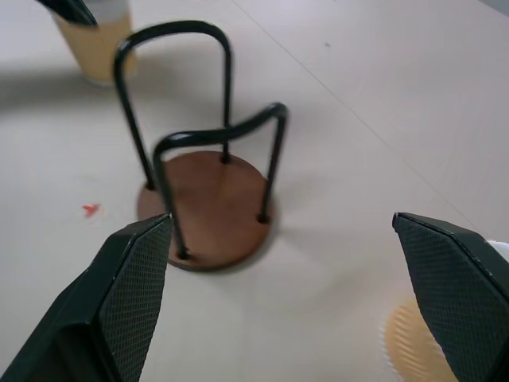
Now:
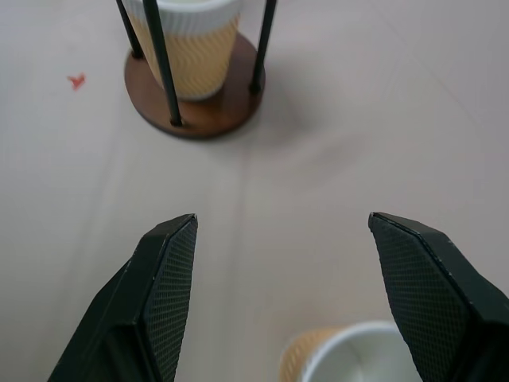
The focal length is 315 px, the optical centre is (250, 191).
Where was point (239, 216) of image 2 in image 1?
[245, 361]
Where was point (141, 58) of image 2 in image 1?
[155, 189]
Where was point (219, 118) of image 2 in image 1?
[227, 249]
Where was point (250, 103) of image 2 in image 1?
[258, 234]
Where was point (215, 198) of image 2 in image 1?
[218, 339]
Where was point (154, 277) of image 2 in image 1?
on the gripper
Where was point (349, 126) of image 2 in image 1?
[362, 255]
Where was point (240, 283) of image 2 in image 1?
out of view
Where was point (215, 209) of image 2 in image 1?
[218, 353]
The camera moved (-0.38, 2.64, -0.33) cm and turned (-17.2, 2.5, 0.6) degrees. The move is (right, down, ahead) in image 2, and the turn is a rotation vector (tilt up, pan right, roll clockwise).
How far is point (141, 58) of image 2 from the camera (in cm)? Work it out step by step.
In image 1: (155, 189)
Lens distortion: small
Corrected for the turn = (155, 189) rotated by (17.2, -2.5, -0.6) degrees = (134, 92)
Parallax in y = 92 − 58 = 34 px
Pixels from centre = 92 − 191 = -99 px
Depth = (focal length × move down − pixels from centre × move ahead) / parallax = (315 × 2.64 − (-99) × (-0.33)) / 34 = (831.6 − 32.67) / 34 = 798.93 / 34 = 23.5 cm
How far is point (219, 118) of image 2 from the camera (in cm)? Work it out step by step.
In image 1: (227, 249)
Lens distortion: small
Corrected for the turn = (227, 249) rotated by (17.2, -2.5, -0.6) degrees = (213, 154)
Parallax in y = 154 − 118 = 36 px
Pixels from centre = 154 − 191 = -37 px
Depth = (focal length × move down − pixels from centre × move ahead) / parallax = (315 × 2.64 − (-37) × (-0.33)) / 36 = (831.6 − 12.21) / 36 = 819.39 / 36 = 22.8 cm
